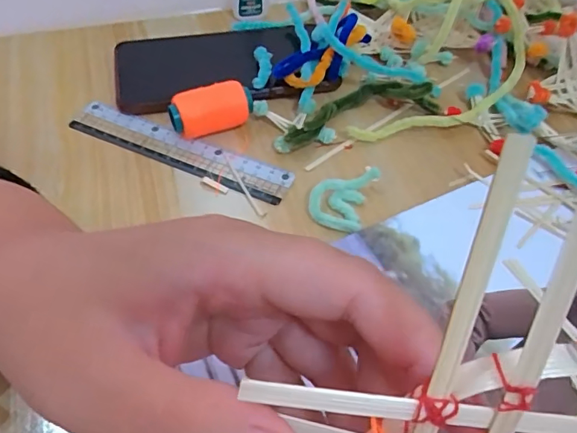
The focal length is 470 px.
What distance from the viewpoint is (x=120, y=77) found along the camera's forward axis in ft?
1.161

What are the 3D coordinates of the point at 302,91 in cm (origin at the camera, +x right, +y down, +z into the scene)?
(1.0, -8.9, 33.8)

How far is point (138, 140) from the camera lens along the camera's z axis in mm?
322

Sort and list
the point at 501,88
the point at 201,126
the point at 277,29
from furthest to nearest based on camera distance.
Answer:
the point at 277,29, the point at 501,88, the point at 201,126

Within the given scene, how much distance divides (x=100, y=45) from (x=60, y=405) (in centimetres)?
33.6

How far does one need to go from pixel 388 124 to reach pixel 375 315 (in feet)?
0.822

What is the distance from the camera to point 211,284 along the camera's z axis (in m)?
0.118

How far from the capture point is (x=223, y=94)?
31.8 centimetres

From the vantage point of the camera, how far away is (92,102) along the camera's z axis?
340 millimetres

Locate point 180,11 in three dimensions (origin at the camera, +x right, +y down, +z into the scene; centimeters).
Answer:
(-9.3, -17.6, 40.7)

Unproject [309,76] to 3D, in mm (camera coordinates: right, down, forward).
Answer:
(15, -100, 337)

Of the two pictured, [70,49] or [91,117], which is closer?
[91,117]

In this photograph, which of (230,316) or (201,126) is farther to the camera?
(201,126)

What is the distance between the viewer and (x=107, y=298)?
0.119 m

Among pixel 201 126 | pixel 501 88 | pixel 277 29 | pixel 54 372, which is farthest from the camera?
pixel 277 29

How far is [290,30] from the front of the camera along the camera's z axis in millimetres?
399

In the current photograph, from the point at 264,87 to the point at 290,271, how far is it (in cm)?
25.7

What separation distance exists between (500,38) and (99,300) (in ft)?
1.239

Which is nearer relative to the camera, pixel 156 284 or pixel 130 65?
pixel 156 284

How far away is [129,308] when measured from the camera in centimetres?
11.8

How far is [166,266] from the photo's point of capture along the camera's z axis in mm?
120

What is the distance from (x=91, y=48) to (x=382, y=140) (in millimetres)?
239

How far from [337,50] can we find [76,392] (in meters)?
0.299
